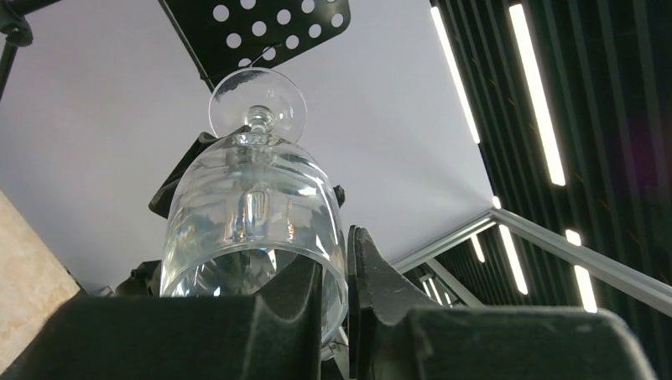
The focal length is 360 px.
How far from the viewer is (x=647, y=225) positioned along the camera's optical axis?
193.4cm

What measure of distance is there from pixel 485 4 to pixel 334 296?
8.832 ft

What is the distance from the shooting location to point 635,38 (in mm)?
1594

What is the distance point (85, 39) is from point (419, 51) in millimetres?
676

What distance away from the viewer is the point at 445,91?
2.794 ft

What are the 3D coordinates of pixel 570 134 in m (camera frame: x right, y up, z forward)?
(1.444, 0.342, 2.198)

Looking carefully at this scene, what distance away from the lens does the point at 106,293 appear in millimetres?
808

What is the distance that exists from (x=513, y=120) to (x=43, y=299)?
274.9cm

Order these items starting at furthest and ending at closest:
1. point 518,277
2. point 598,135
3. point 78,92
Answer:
point 518,277 → point 598,135 → point 78,92

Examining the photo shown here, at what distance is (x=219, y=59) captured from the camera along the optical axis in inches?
21.62

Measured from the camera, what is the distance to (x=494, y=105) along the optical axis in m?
2.729

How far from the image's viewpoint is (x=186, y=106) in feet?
2.463

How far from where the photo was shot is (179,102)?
74.7cm

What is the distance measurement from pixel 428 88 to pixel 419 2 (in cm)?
18.5

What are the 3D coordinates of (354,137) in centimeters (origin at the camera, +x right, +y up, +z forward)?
(4.3, 12.0, 84.0)

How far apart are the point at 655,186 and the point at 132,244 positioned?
236.7 centimetres

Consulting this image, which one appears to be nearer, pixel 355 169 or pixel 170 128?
pixel 170 128

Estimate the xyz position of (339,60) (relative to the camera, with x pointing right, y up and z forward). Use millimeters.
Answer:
(7, 281, 786)

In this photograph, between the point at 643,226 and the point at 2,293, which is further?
the point at 643,226

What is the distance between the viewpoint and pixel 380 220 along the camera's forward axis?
2.981 feet

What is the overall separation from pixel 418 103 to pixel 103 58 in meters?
0.662

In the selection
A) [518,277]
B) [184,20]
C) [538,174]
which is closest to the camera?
[184,20]

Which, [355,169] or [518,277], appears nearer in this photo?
[355,169]
